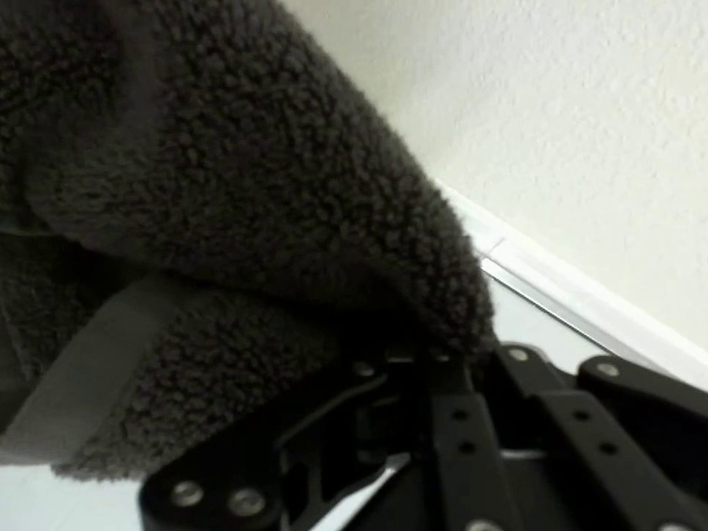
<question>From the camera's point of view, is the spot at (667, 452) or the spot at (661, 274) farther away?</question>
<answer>The more distant is the spot at (661, 274).</answer>
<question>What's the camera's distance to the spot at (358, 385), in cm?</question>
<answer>It's about 11.4 cm away.</answer>
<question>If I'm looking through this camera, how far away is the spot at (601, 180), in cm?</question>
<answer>Its depth is about 48.4 cm.</answer>
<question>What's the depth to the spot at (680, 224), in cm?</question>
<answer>47.6 cm.</answer>
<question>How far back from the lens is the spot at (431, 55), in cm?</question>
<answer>The camera is 48.3 cm from the spot at (431, 55).</answer>
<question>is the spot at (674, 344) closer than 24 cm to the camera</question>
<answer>No</answer>
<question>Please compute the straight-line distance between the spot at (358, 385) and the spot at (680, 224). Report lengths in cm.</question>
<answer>roughly 46.5 cm</answer>
